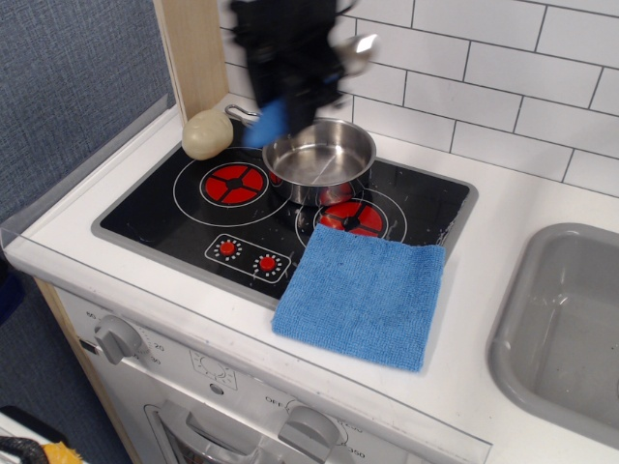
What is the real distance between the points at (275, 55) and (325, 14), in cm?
4.2
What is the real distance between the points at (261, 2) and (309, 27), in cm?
3.3
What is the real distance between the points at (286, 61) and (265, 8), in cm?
4.2
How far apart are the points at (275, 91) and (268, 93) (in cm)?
0.6
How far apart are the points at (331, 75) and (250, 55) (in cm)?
6.7
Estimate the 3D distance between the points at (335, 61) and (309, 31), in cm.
2.9
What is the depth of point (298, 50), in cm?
34.5
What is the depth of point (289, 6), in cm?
32.7
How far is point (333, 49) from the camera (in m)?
0.345
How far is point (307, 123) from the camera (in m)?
0.396
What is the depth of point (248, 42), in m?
0.375
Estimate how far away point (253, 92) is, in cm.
39.5
